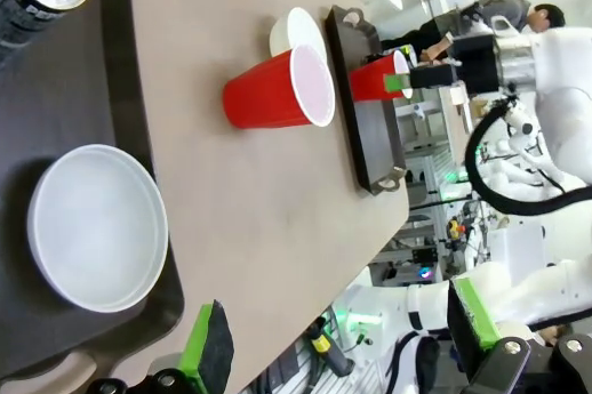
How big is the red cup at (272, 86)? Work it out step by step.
Real span ≈ 13.0 cm
Endpoints: (224, 88), (332, 85)
Apparent span = sqrt((332 - 224)^2 + (88 - 85)^2) = 108 px
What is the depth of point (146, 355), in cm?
33.1
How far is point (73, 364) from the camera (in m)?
0.26
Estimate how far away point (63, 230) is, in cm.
26.7
